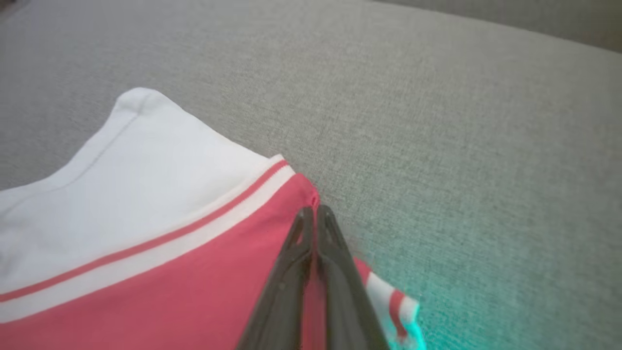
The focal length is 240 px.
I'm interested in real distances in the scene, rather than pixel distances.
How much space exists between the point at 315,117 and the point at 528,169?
0.363 feet

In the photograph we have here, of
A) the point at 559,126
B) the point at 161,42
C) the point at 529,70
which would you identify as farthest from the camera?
the point at 161,42

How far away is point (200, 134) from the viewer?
0.143 metres

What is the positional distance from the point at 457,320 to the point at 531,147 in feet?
0.307

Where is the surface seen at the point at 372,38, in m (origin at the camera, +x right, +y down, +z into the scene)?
(0.044, -0.112, 0.169)

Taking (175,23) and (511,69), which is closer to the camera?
(511,69)

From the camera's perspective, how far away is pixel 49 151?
0.508ft

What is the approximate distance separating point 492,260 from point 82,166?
0.735ft

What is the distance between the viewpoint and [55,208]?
127 millimetres

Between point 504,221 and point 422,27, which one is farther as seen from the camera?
point 422,27

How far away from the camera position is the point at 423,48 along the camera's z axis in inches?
6.21

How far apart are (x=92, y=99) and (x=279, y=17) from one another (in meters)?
0.160

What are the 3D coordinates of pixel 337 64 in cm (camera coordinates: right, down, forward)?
(1.8, -8.6, 15.8)

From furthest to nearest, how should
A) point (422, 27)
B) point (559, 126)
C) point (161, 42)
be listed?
point (161, 42), point (422, 27), point (559, 126)

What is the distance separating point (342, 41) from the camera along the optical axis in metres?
0.171

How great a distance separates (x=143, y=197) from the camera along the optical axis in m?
0.126

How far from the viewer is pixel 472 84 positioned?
13.8 centimetres

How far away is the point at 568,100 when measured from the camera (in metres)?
0.127

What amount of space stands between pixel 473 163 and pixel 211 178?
133 millimetres

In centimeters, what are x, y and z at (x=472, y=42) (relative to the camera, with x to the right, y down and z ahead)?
(10.9, -10.3, 15.7)

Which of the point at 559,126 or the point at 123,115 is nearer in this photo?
the point at 559,126

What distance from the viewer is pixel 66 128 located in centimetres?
16.4

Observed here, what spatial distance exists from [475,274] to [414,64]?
12.8 cm
